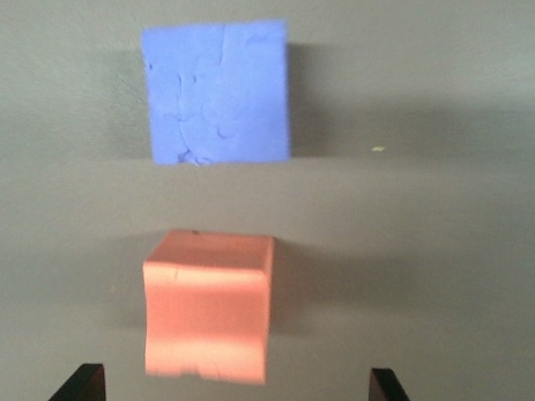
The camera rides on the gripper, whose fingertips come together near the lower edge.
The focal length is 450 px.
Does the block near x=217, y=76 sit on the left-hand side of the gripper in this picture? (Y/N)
Y
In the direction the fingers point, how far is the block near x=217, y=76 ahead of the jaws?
Around 36mm
